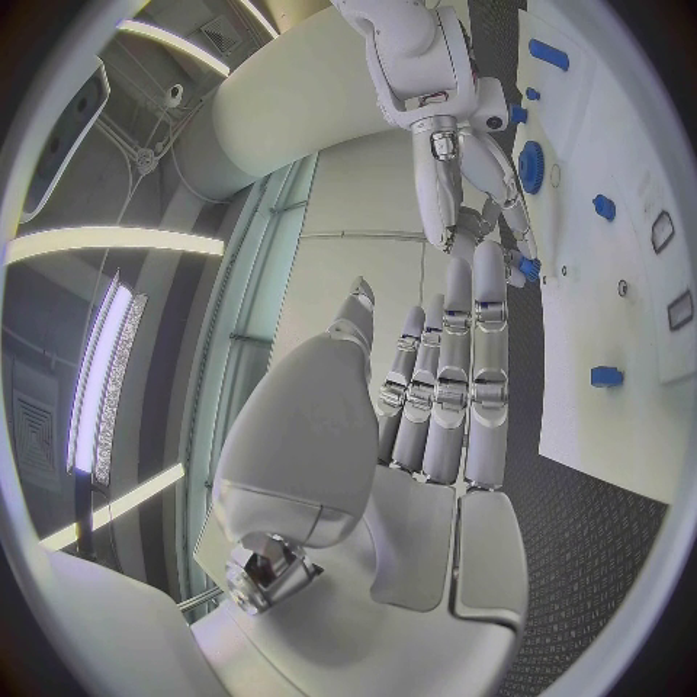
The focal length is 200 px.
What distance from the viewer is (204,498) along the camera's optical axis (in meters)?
1.47

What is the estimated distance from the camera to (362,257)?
1114mm

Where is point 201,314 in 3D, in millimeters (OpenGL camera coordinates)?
(-1254, 247, -1353)

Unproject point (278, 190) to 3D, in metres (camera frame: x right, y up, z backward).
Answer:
(-0.809, 1.407, -1.806)

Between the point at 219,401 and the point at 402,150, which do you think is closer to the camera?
the point at 402,150

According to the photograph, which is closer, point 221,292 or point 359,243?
point 359,243

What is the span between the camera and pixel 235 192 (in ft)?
4.82

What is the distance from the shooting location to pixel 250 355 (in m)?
1.71

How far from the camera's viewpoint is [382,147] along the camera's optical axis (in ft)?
3.92

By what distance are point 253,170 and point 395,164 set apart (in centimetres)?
116.9

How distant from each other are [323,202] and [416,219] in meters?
0.69

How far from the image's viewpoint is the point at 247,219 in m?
1.56

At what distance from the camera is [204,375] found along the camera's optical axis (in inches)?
56.53

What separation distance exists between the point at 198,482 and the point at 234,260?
5.708ft

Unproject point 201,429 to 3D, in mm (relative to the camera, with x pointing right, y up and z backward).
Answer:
(-1378, -569, -1445)

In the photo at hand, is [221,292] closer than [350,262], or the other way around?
[350,262]

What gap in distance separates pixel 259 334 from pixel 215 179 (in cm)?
125.5

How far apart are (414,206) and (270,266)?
1.39 metres

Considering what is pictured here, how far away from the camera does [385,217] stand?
3.619 feet

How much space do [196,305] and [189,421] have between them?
806mm

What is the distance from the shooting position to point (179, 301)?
51.84 inches
